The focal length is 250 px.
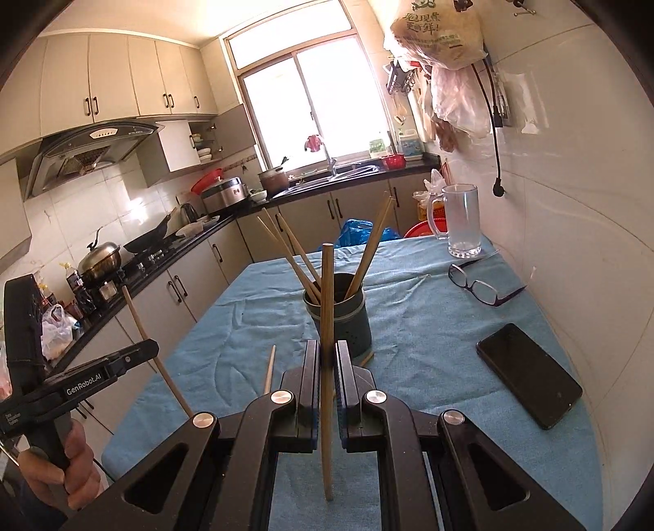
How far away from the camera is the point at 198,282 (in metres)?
1.305

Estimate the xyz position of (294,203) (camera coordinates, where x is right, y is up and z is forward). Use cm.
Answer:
(-18.5, 51.3, 157.5)

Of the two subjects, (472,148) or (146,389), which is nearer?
(146,389)

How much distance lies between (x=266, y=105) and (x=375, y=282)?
6.953 ft

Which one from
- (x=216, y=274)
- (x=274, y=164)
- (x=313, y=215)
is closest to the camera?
(x=216, y=274)

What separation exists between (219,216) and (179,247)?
0.464 metres

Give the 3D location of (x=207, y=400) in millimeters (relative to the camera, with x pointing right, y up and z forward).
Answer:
(-182, -186, 334)

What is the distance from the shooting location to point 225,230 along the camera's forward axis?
1597 mm

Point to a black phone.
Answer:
(529, 382)

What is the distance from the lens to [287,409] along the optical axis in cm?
7.3

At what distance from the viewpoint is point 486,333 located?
0.300 meters

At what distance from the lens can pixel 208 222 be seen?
152.6 cm

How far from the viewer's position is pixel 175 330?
1.093 m

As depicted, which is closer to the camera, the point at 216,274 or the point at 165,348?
the point at 165,348

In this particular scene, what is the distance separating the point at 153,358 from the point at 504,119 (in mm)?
800

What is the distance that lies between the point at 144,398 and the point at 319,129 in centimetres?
211.9

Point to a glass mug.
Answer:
(460, 224)

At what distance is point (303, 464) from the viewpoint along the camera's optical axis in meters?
0.220

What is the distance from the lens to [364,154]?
6.120 ft
